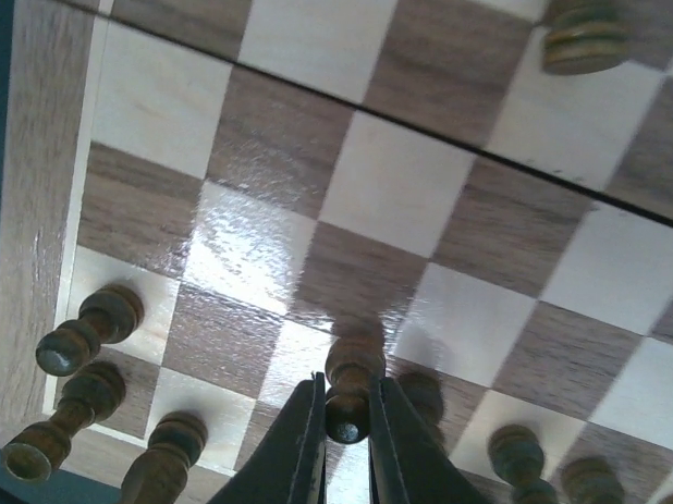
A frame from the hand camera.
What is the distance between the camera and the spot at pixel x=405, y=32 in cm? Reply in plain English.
Looking through the camera, the spot at pixel x=405, y=32 is about 9.4 centimeters away.
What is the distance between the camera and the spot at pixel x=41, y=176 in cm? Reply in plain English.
Looking through the camera, the spot at pixel x=41, y=176 is about 11.1 centimeters away.
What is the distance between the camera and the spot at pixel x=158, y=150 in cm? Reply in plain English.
Looking through the camera, the spot at pixel x=158, y=150 is about 10.7 centimeters away.
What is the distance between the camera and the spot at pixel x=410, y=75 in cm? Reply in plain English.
Looking through the camera, the spot at pixel x=410, y=75 is about 9.7 centimeters away.
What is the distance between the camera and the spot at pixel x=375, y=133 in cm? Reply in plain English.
Looking through the camera, the spot at pixel x=375, y=133 is about 10.1 centimeters away.
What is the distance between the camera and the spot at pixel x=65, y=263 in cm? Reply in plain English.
Looking through the camera, the spot at pixel x=65, y=263 is about 11.9 centimeters away.
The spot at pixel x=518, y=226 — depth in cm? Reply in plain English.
The spot at pixel x=518, y=226 has a depth from the camera of 10.6 centimeters.
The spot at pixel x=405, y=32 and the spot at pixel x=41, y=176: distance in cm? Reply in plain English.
The distance separating the spot at pixel x=405, y=32 and the spot at pixel x=41, y=176 is roughly 9.9 centimeters.
